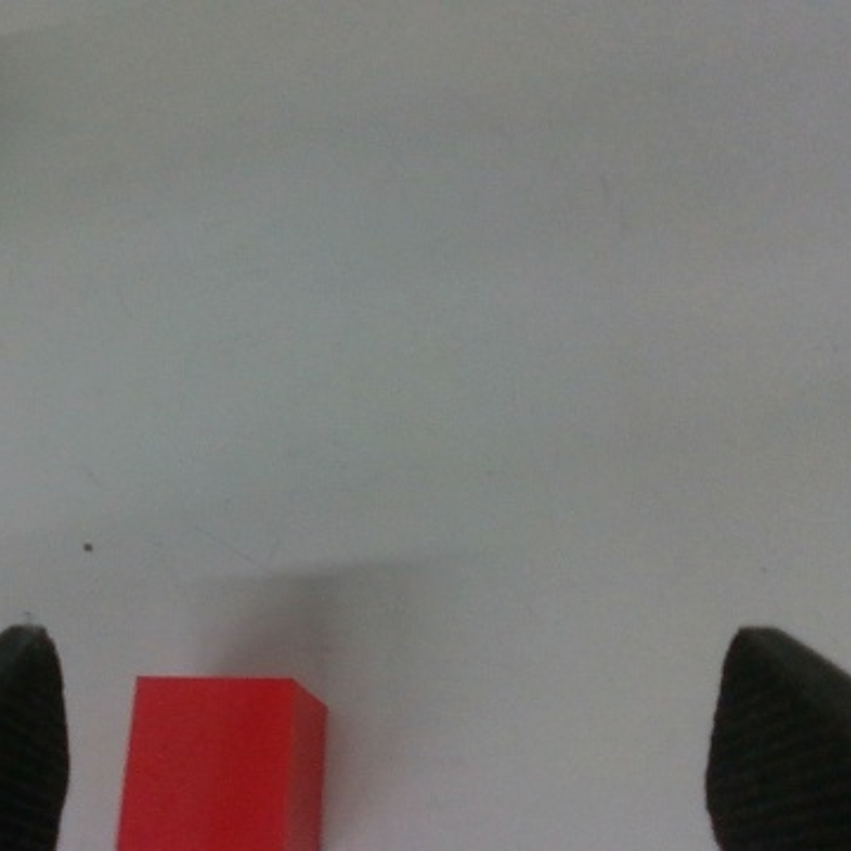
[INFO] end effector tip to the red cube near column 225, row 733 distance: 194 mm
